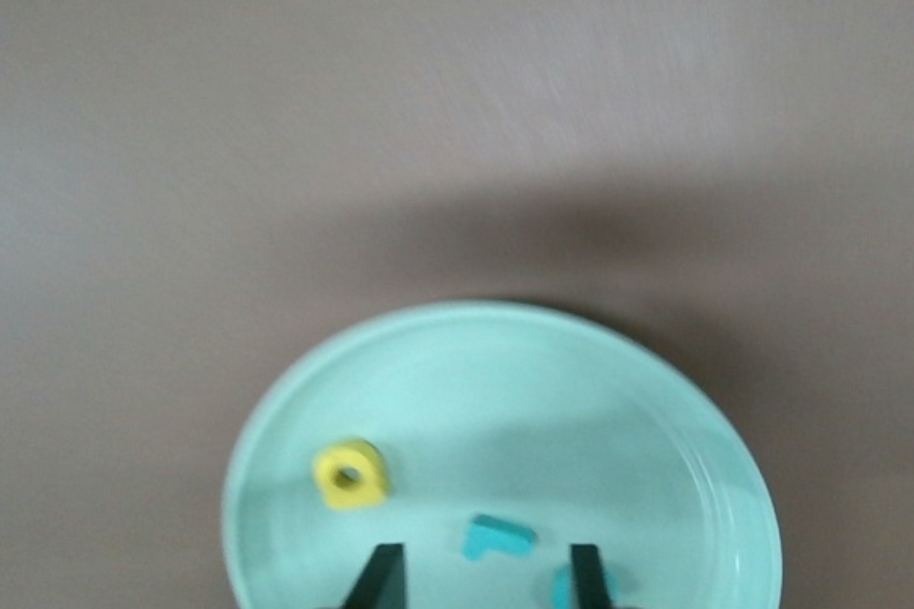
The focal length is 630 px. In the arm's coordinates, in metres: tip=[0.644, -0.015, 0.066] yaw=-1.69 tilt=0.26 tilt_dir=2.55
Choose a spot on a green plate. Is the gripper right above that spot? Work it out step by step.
Green plate: pixel (525, 414)
Where the gripper would land: (518, 452)
Gap right in the image ~ 0.003 m
Gap up in the image ~ 0.015 m
Image right, in the arm's axes = (cos(yaw), sin(yaw)) = (cos(-1.69), sin(-1.69)) = (-0.119, -0.993)
Image up, in the arm's axes = (-sin(yaw), cos(yaw)) = (0.993, -0.119)
Move = gap right * image right + gap up * image up = 0.003 * (-0.119, -0.993) + 0.015 * (0.993, -0.119) = (0.015, -0.005) m
Target = tip + move = (0.644, -0.015) + (0.015, -0.005) = (0.659, -0.020) m
Distance to move = sqrt(0.015**2 + (-0.005)**2) = 0.016 m
Lined up (within 0.02 m)? 0.016 < 0.02, so yes
